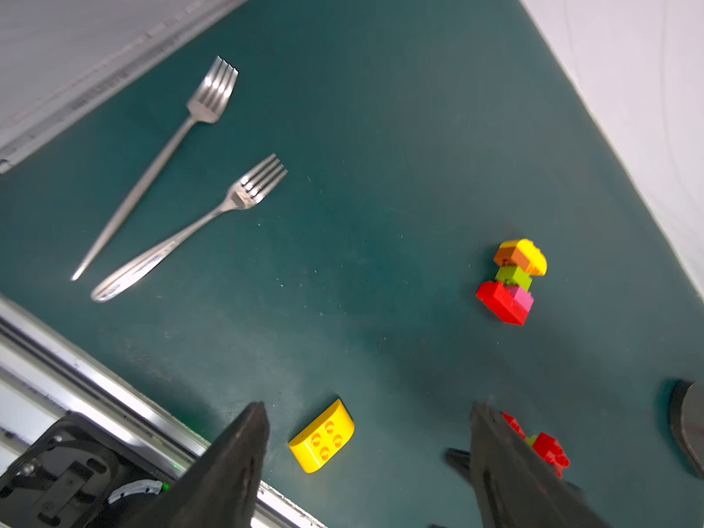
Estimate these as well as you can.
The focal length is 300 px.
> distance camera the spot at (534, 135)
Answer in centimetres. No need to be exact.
Approximately 44 centimetres.
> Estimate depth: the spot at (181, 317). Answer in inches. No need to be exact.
Close to 11 inches.
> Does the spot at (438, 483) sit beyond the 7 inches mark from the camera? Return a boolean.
true
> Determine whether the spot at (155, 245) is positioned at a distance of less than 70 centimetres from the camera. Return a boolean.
true
